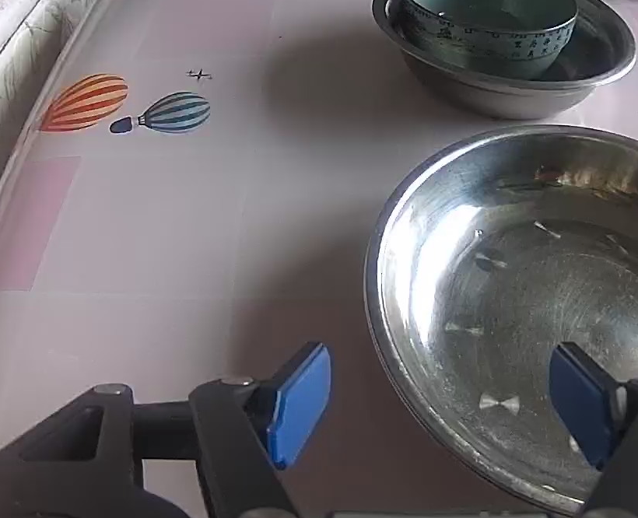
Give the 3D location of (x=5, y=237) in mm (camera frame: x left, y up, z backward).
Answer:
(176, 8, -290)

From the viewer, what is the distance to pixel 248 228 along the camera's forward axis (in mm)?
283

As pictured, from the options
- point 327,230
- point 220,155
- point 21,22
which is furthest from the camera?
point 21,22

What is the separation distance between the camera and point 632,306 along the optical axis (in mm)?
237

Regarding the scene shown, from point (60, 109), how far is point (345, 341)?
0.852 ft

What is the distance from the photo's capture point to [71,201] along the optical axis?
0.984 feet

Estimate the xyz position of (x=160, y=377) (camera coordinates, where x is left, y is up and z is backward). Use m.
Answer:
(0.068, -0.049, -0.235)

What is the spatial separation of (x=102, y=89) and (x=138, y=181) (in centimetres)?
10.7

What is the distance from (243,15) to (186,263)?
0.792 ft

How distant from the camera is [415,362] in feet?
0.685

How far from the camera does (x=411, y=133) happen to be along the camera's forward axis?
0.322 meters

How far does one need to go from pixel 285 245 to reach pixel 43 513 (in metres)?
0.217

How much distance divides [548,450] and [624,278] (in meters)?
0.098

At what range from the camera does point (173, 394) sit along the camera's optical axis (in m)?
0.230

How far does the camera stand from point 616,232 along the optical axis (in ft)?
0.854

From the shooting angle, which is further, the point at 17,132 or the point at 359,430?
the point at 17,132

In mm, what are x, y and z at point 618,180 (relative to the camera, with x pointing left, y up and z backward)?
(-149, 39, -262)

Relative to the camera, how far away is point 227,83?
14.32 inches

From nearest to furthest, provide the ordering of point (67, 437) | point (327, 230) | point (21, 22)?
1. point (67, 437)
2. point (327, 230)
3. point (21, 22)

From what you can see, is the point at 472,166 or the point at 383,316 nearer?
the point at 383,316

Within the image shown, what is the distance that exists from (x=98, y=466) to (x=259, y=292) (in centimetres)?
18.6

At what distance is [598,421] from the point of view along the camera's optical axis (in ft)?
0.304
